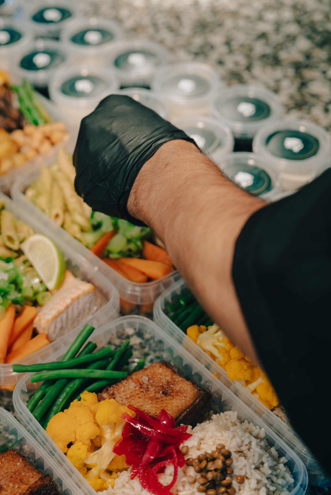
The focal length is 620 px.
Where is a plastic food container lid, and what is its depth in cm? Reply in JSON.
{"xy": [82, 85], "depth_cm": 73.8}
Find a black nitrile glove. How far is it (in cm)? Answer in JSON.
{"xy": [117, 152], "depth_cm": 49.8}
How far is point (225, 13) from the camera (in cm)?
91.0
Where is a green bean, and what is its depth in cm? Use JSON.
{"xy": [65, 363], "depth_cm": 49.5}
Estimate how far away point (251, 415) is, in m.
0.472
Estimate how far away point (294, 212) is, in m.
0.337
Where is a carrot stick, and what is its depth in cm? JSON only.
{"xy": [149, 267], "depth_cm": 57.7}
